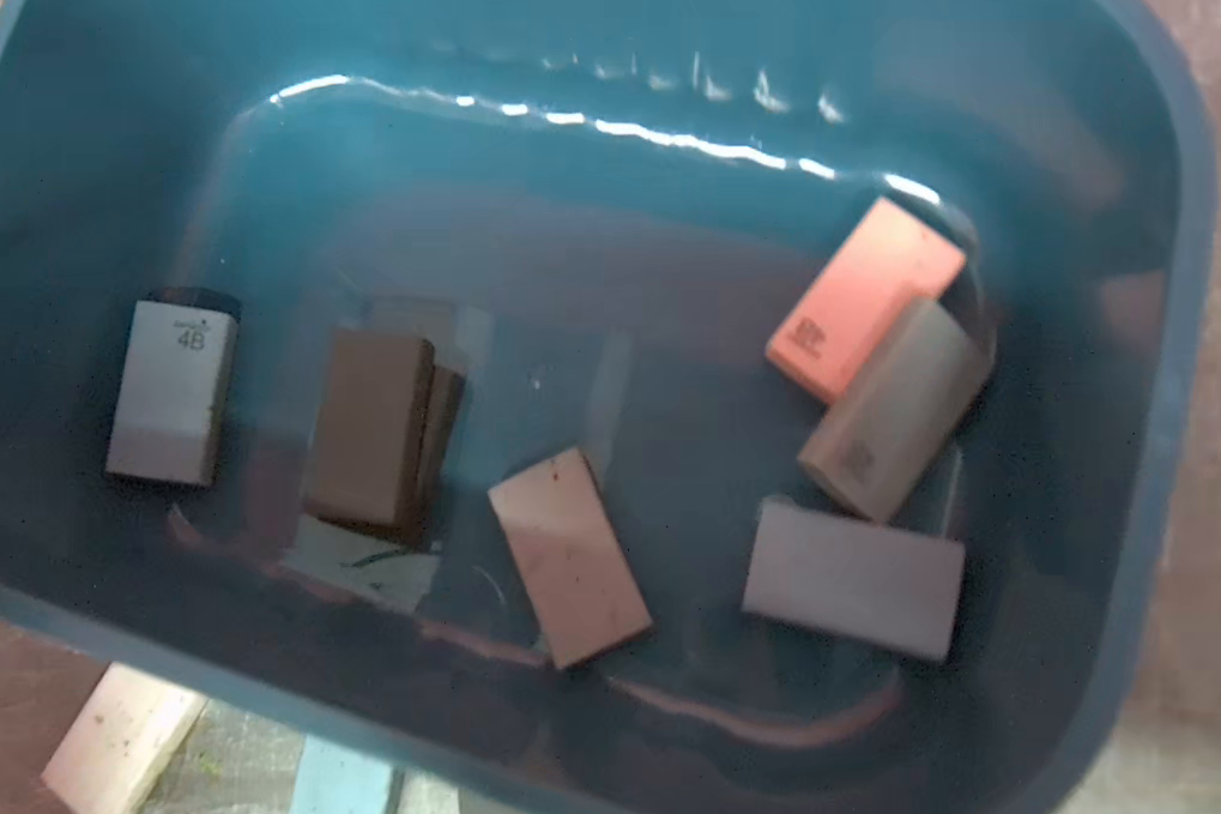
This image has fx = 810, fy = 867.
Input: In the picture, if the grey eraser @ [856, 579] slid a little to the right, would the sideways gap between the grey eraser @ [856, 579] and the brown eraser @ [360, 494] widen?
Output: yes
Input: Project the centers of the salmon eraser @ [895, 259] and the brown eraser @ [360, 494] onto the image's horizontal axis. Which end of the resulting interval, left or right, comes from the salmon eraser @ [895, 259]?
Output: right
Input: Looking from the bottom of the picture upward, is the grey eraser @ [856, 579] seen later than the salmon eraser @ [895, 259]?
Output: no
